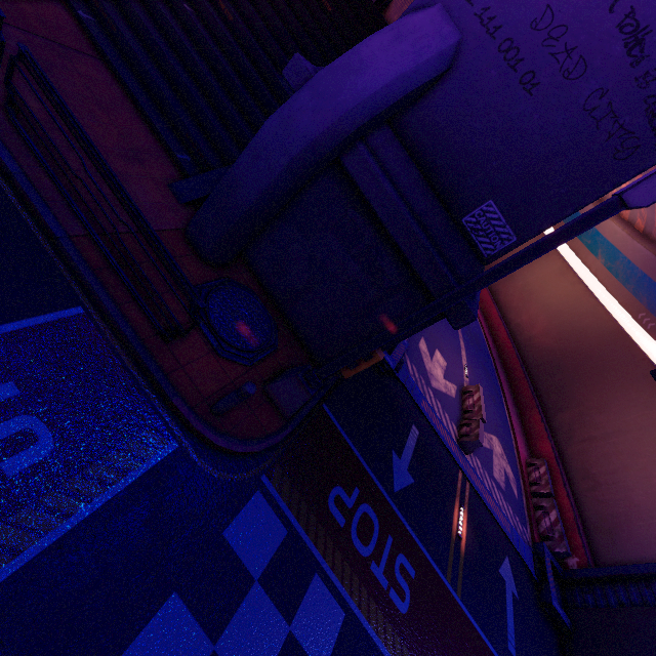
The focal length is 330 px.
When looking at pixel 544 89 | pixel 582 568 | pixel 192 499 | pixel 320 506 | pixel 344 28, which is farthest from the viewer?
pixel 582 568

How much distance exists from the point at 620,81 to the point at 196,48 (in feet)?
34.1

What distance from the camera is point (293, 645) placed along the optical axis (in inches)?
198

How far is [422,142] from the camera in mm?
6324

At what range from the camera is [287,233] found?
768 cm

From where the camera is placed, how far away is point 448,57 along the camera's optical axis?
5.67m

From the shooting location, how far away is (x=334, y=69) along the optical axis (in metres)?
5.44

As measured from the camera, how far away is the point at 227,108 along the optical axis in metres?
9.21

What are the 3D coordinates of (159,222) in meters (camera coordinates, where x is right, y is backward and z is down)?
(-3.57, -6.95, -2.22)

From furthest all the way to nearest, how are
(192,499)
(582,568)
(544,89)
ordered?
(582,568) → (544,89) → (192,499)

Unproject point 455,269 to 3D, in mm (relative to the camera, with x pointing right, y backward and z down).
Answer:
(2500, -6426, -1155)

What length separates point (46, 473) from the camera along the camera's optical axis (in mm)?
3961

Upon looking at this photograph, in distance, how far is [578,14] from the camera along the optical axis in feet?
16.2

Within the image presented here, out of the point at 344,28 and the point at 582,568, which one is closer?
the point at 344,28

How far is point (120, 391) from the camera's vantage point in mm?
4996

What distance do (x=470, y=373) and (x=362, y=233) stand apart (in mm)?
14913

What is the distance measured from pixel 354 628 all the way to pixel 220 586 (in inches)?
113

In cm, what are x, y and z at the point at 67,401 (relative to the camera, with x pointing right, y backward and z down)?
(-354, -445, 99)

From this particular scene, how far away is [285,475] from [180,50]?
37.9ft

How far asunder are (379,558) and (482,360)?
715 inches

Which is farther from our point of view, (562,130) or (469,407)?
(469,407)

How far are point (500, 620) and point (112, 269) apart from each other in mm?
13169
